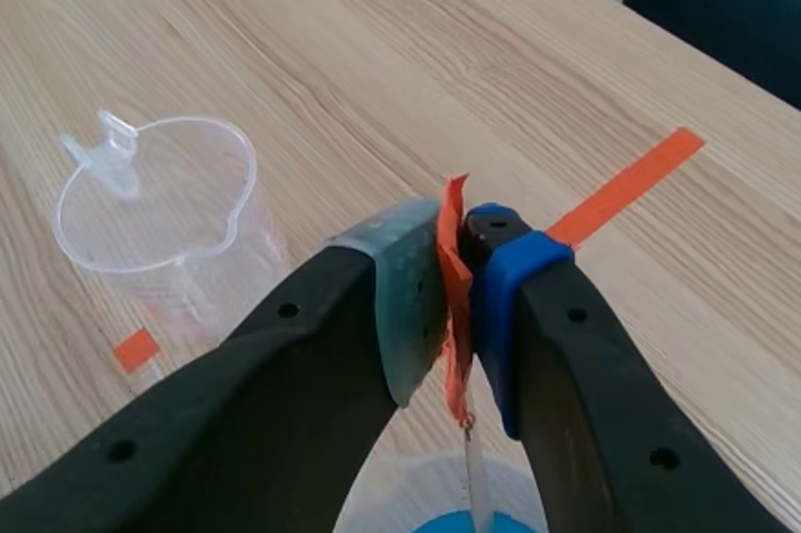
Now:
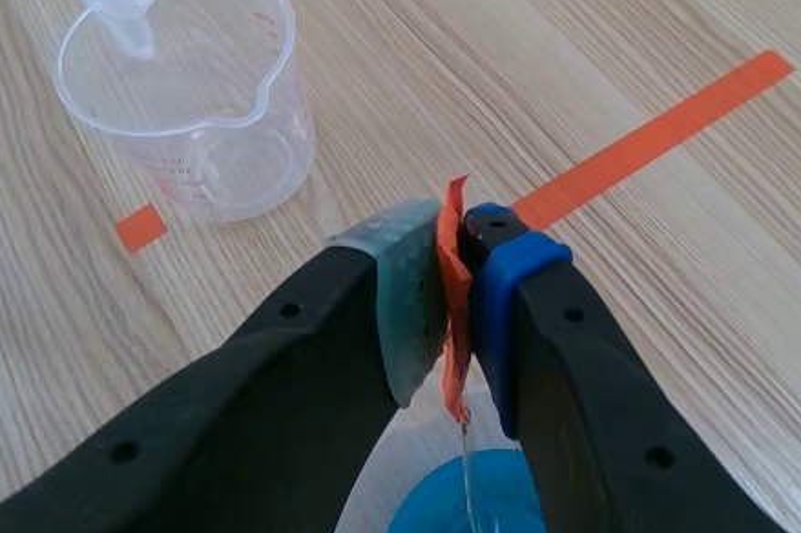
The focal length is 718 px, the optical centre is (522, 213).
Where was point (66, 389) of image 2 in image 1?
hidden
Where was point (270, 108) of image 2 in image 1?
[242, 233]
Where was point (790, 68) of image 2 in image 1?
[702, 142]
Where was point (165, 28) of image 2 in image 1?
[147, 173]
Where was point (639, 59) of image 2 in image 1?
[568, 149]
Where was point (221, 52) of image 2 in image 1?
[198, 186]
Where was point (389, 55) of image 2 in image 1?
[348, 170]
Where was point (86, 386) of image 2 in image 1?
hidden
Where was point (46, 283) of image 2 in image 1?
[54, 409]
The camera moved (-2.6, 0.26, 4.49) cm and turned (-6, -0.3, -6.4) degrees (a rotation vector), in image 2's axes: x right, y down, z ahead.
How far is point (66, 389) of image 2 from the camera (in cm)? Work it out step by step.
Match in image 1: hidden, so can't triangulate
Estimated depth ≈ 29.9 cm
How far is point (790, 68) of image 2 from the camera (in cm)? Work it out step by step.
Match in image 1: (702, 142)
Lens distortion: small
With the camera's turn undone = (702, 142) rotated by (6, 0.3, 6.4) degrees = (720, 86)
Shift in x = 720 − 790 = -70 px
Pixels from centre = 720 − 522 = 198 px
Depth = (focal length × move right − pixels from centre × move ahead) ÷ shift = (718 × (-2.6) − 198 × 4.49) ÷ (-70) = (-1866.8 − 889.02) ÷ (-70) = -2755.82 ÷ (-70) = 39.4 cm
